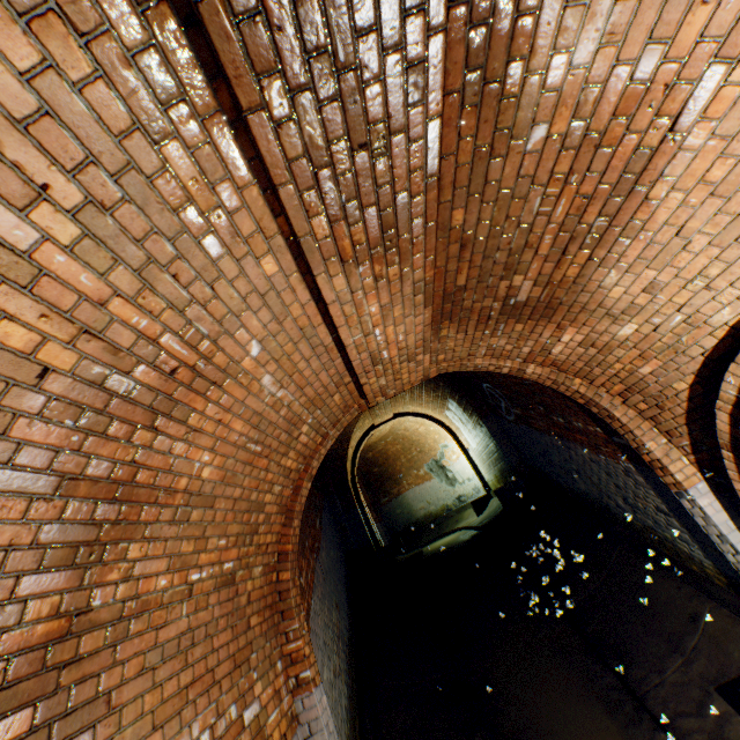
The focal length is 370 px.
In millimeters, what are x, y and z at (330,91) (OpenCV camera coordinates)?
(-147, -1025, 1363)

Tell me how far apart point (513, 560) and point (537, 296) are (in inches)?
232

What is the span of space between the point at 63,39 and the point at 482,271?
102 inches

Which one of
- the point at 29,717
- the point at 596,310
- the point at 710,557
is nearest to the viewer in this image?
the point at 29,717

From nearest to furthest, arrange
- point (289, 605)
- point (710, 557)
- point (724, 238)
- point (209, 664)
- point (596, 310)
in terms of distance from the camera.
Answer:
point (724, 238) → point (209, 664) → point (596, 310) → point (289, 605) → point (710, 557)

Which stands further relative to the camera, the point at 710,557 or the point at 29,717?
the point at 710,557

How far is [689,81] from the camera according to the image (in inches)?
63.9

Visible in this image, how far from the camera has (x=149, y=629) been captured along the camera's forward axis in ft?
6.77

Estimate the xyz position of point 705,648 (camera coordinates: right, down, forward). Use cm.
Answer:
(371, 307, 408)

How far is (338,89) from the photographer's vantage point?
1368mm

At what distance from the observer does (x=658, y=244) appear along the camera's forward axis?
2.39 m

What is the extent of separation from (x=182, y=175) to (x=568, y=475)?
7.32 metres

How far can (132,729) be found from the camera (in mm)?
1826

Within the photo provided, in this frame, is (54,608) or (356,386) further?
(356,386)

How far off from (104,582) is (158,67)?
7.10 ft

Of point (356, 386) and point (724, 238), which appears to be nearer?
point (724, 238)

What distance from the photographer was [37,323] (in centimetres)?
128

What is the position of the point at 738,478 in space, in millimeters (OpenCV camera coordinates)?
(2982, 875, 2996)

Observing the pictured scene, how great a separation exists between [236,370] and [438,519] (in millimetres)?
16315

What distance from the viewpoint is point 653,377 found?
3465 millimetres

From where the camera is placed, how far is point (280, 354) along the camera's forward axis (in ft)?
8.77

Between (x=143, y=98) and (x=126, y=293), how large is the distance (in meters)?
0.70

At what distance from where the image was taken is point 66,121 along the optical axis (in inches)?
43.0
